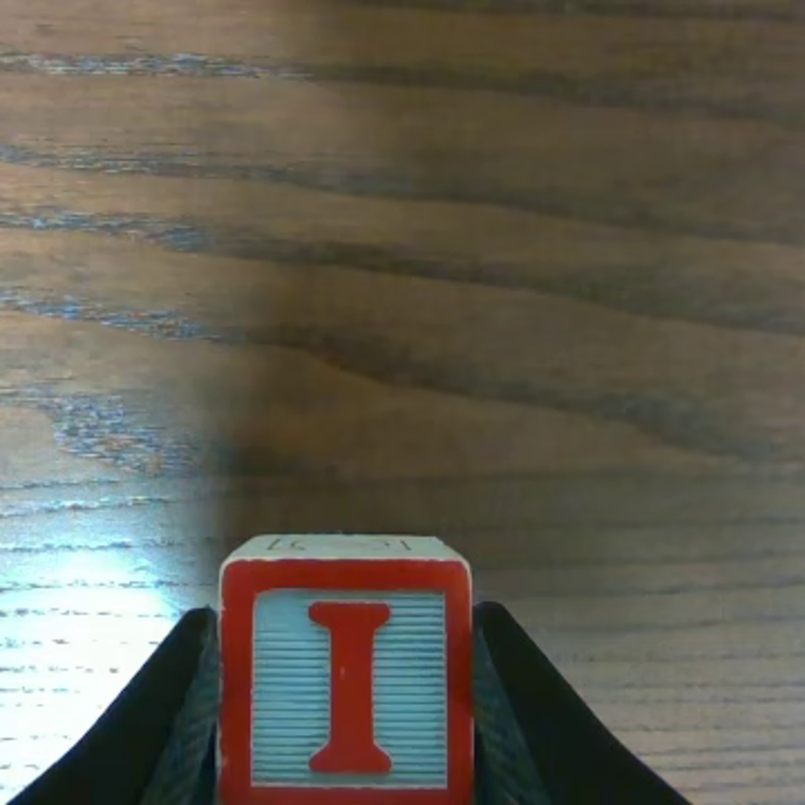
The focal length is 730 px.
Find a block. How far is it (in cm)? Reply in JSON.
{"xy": [347, 640], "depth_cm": 8.0}
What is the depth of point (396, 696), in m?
0.079
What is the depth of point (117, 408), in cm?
11.3
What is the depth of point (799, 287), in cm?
11.5
